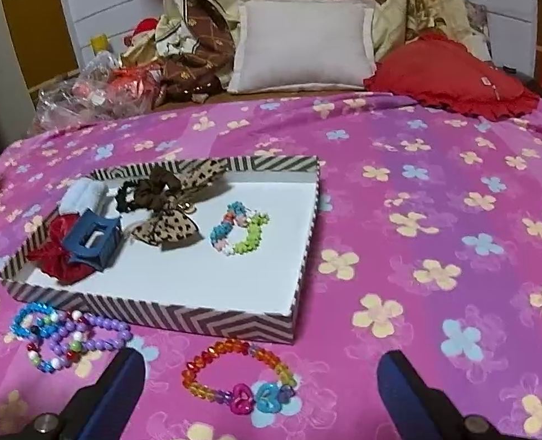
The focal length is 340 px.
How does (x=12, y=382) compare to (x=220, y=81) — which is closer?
(x=12, y=382)

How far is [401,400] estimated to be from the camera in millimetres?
88

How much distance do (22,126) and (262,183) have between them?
5.253ft

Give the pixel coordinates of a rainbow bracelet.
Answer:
[240, 376]

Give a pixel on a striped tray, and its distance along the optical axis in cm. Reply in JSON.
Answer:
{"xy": [162, 318], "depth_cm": 24.1}

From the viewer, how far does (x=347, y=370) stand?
8.34 inches

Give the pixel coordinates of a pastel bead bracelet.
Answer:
(240, 229)

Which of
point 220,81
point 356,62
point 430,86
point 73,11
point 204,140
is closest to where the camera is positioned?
point 204,140

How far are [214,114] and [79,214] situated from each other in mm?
378

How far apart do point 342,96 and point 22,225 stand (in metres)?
0.61

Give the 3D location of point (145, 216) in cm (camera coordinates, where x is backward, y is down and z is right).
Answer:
(-39.2, -0.6, -15.1)

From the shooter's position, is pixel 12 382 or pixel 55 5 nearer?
pixel 12 382

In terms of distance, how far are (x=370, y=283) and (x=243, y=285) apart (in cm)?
10.8

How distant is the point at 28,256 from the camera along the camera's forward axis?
32.6 centimetres

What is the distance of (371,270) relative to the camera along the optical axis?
0.935ft

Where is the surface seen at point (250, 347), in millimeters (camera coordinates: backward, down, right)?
(-231, 91, -14)

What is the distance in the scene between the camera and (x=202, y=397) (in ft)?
0.67

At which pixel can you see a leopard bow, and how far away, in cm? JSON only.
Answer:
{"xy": [165, 223], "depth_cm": 35.3}

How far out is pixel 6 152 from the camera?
72.7cm

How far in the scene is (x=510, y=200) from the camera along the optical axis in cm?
34.5

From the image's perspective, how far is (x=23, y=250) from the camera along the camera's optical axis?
0.32 m
